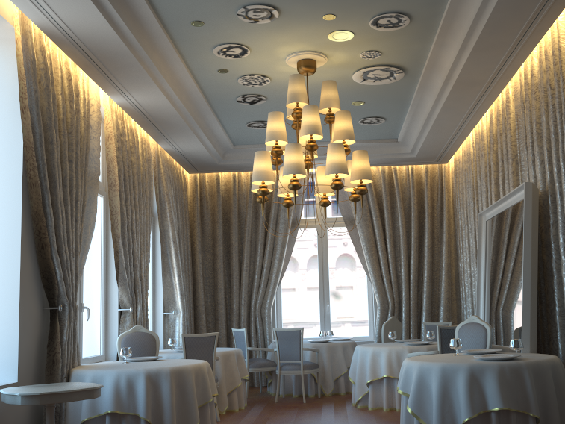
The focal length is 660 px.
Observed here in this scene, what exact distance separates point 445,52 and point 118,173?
4.46 meters

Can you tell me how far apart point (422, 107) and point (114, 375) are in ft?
19.1

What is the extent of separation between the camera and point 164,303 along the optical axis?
37.1 feet

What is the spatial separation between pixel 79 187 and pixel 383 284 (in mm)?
6576

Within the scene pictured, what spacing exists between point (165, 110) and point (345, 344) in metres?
4.77

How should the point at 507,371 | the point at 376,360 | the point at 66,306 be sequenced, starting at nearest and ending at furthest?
the point at 507,371 < the point at 66,306 < the point at 376,360

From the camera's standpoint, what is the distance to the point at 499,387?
219 inches

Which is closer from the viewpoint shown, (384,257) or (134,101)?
(134,101)

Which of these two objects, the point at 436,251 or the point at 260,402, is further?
the point at 436,251

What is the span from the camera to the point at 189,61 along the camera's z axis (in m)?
7.96

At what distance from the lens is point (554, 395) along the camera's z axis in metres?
5.69

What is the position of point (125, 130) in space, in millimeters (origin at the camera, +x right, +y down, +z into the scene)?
(-2165, -1128, 9286)

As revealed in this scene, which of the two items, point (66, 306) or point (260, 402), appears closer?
point (66, 306)

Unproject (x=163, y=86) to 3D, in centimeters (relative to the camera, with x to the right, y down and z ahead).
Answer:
(-145, -153, 818)

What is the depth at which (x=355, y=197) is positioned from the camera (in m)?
7.87

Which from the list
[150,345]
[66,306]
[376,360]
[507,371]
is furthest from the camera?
[376,360]

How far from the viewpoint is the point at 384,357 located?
8767 mm

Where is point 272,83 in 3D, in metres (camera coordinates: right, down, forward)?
(-0.12, -1.68, 8.77)

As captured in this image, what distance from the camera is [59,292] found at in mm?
6687

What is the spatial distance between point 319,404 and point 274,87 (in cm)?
452

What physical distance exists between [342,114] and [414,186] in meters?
5.35

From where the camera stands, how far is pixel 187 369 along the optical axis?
661 cm

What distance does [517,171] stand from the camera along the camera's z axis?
8.35 metres
